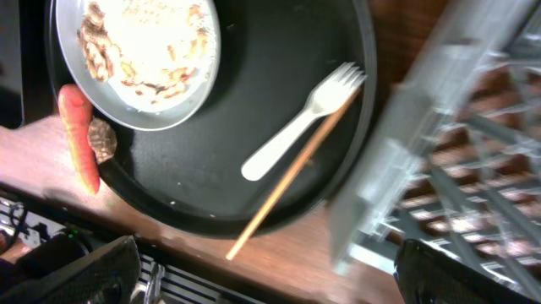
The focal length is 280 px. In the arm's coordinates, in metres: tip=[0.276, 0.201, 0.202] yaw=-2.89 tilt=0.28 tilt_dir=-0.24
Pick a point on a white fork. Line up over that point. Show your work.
White fork: pixel (301, 127)
Where the gripper would land: (316, 132)
Error right in the image: about -0.015 m
Error up in the image: about 0.004 m
Image right, in the arm's axes = (cos(yaw), sin(yaw)) = (cos(-2.89), sin(-2.89)) = (-0.969, -0.249)
Image up, in the arm's axes = (-sin(yaw), cos(yaw)) = (0.249, -0.969)
Move = error right * image right + error up * image up = -0.015 * (-0.969, -0.249) + 0.004 * (0.249, -0.969) = (0.016, 0.000) m
New position = tip + move = (0.276, 0.201) + (0.016, 0.000) = (0.292, 0.201) m
Length of the move = sqrt(0.016^2 + 0.000^2) = 0.016 m
Already lined up (within 0.02 m)? 0.016 < 0.02, so yes
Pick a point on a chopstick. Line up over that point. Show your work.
Chopstick: pixel (291, 172)
Where the gripper would land: (316, 132)
Error right in the image: about -0.024 m
Error up in the image: about -0.044 m
Image right, in the arm's axes = (cos(yaw), sin(yaw)) = (cos(-2.89), sin(-2.89)) = (-0.969, -0.249)
Image up, in the arm's axes = (-sin(yaw), cos(yaw)) = (0.249, -0.969)
Move = error right * image right + error up * image up = -0.024 * (-0.969, -0.249) + (-0.044) * (0.249, -0.969) = (0.012, 0.049) m
New position = tip + move = (0.276, 0.201) + (0.012, 0.049) = (0.288, 0.250) m
Length of the move = sqrt(0.012^2 + 0.049^2) = 0.050 m
Already lined up (within 0.02 m)? 0.050 >= 0.02, so no
